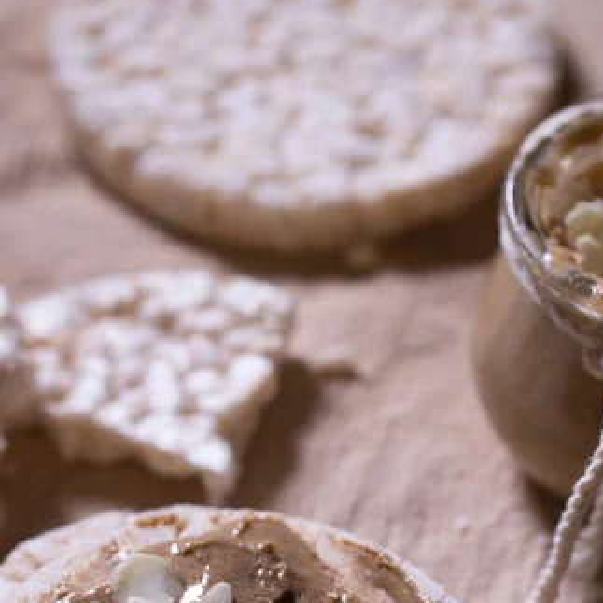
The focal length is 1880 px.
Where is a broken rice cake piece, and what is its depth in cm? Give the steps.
Position in the image: (157, 368)
Edges: (27, 364), (277, 370)
Size in the image = √((277 − 27)² + (370 − 364)²) = 250 px
Actual size ≈ 5.4 cm
Depth = focal length × actual size ÷ size in the image = 1880 × 5.4 ÷ 250 = 40.6 cm
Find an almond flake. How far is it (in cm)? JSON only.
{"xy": [146, 592], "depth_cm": 33.4}
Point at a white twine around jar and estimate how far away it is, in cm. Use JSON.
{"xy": [596, 480], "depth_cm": 35.4}
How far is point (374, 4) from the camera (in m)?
0.477
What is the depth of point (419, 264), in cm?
44.3
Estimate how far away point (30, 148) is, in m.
0.468
